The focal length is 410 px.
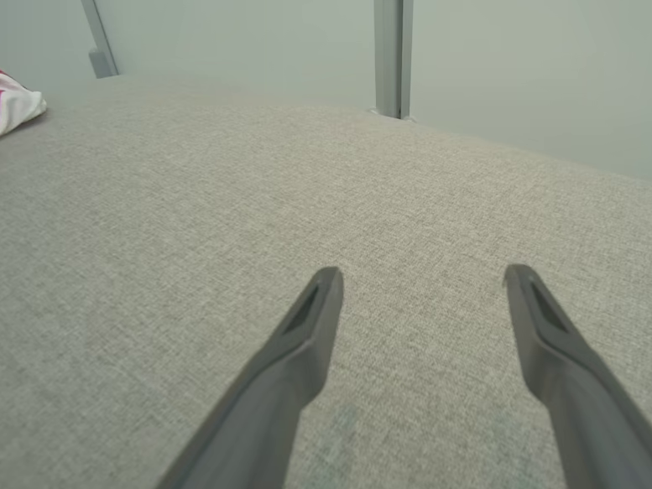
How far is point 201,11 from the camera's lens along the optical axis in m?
0.905

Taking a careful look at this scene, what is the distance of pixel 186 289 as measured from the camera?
0.176 m

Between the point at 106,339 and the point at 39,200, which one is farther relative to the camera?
the point at 39,200

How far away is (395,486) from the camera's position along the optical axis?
0.350 ft

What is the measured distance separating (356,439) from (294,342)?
2.10 inches

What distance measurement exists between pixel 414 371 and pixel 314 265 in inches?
2.59

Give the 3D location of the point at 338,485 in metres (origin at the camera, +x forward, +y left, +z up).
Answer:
(0.110, -0.003, -0.063)

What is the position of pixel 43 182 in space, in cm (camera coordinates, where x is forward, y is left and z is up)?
(26.9, 16.0, 3.6)

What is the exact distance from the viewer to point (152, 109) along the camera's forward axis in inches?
14.63

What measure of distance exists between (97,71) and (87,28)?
0.107 metres

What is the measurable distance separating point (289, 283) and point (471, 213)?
99 mm

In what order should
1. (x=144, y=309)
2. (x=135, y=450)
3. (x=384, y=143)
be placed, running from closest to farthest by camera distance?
(x=135, y=450)
(x=144, y=309)
(x=384, y=143)

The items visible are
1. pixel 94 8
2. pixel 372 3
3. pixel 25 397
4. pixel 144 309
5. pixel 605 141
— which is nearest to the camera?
pixel 25 397

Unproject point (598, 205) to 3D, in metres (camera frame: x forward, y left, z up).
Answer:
(0.209, -0.153, 0.022)

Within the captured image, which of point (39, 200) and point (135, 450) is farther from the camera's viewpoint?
point (39, 200)

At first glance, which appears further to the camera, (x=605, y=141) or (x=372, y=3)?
(x=372, y=3)

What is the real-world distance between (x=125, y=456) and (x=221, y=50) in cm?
93.5

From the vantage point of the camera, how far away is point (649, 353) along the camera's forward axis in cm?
12.6

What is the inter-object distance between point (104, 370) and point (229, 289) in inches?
1.88

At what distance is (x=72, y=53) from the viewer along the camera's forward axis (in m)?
1.204

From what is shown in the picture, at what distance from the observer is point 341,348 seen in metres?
0.143

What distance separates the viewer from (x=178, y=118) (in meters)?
0.348

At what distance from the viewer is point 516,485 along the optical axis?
0.101m
